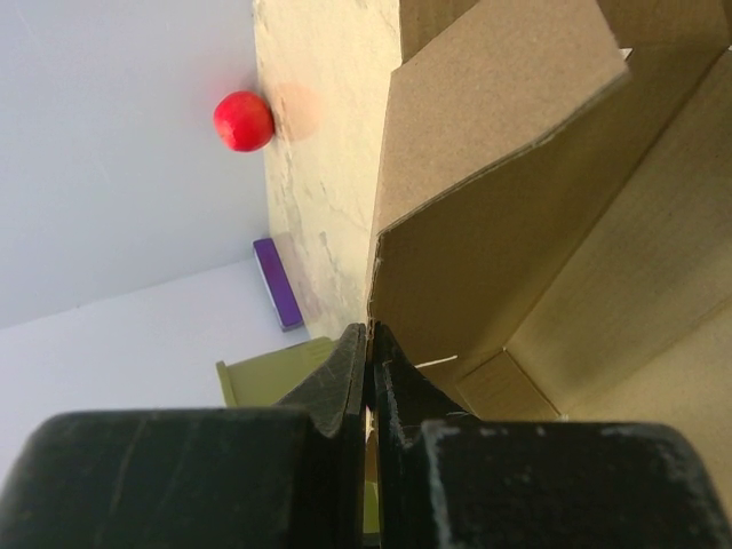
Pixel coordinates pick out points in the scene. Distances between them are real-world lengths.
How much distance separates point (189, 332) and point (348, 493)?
893mm

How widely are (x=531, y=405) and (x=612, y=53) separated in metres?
0.207

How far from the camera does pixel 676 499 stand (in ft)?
0.097

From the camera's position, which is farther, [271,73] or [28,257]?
[28,257]

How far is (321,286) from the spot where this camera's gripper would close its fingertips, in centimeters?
50.9

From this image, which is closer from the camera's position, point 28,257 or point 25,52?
point 25,52

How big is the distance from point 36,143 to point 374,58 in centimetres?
48.6

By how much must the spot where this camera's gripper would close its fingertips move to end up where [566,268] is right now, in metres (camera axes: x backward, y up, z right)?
(-0.054, 0.024, 0.088)

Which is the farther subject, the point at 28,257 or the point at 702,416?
the point at 28,257

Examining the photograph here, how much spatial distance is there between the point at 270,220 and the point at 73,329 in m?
0.420

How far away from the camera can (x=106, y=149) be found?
1.970 ft

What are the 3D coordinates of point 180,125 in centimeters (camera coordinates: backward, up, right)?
(-62.1, 21.7, -27.1)

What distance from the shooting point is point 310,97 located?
442mm

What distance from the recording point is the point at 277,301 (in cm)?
87.7

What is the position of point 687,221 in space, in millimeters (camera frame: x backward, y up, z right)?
(-147, 20, 103)

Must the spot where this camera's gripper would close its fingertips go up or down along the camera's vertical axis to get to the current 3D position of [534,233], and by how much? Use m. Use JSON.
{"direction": "up", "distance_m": 0.035}

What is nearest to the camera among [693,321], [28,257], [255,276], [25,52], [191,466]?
[191,466]

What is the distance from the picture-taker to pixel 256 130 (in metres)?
0.591

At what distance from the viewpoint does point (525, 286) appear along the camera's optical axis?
0.199m

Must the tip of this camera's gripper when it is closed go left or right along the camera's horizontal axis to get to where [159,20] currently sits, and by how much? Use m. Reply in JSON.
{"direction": "left", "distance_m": 0.240}

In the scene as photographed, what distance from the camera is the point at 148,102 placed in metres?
0.572

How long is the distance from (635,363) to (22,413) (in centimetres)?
92.7

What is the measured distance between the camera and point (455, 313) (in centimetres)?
17.9

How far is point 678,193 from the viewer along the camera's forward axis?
14.7 centimetres

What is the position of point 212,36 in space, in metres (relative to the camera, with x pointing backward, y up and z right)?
(-0.539, 0.297, -0.197)

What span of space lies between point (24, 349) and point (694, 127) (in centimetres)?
100.2

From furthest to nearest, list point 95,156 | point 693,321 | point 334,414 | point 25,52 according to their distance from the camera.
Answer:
1. point 95,156
2. point 25,52
3. point 693,321
4. point 334,414
